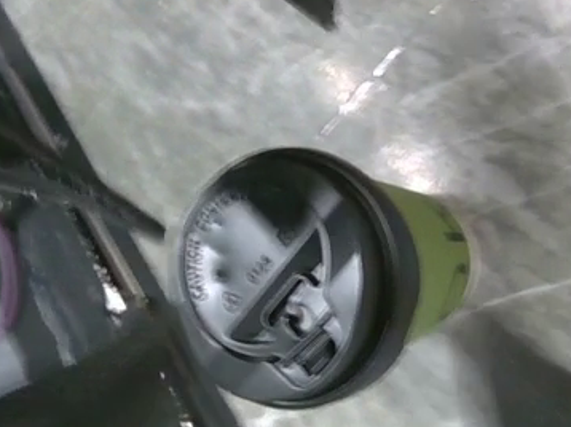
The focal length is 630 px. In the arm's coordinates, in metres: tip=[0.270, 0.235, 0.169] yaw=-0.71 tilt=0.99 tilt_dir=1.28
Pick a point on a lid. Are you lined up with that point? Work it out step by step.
Lid: at (281, 260)
Where the gripper would land if lowered straight down: (431, 298)
Offset right in the image ≈ -0.041 m
Offset up in the image ≈ 0.012 m
Image right, in the arm's axes = (cos(yaw), sin(yaw)) = (cos(-0.71), sin(-0.71)) = (0.758, -0.652)
Image up, in the arm's axes = (-sin(yaw), cos(yaw)) = (0.652, 0.758)
Move = offset right × image right + offset up × image up = -0.041 × (0.758, -0.652) + 0.012 × (0.652, 0.758) = (-0.023, 0.036) m
Goal = tip + move = (0.270, 0.235) + (-0.023, 0.036) = (0.247, 0.271) m
Length of the move = √((-0.023)² + 0.036²) = 0.043 m
Lined up (within 0.02 m)? 0.043 ≥ 0.02, so no
